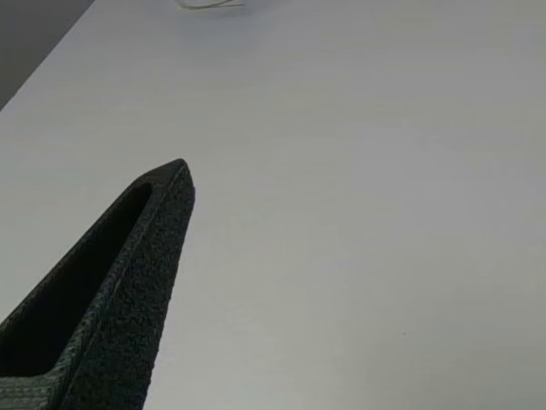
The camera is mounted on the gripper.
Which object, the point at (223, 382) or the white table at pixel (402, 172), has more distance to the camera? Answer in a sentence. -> Comparing how far the point at (223, 382) and the white table at pixel (402, 172) are from the camera, the farther is the white table at pixel (402, 172).
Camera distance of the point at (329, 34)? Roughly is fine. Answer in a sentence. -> The z-distance from the camera to the point at (329, 34) is 18 inches.
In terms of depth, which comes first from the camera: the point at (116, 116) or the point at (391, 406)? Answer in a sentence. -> Depth-wise, of the point at (116, 116) and the point at (391, 406), the nearer is the point at (391, 406).
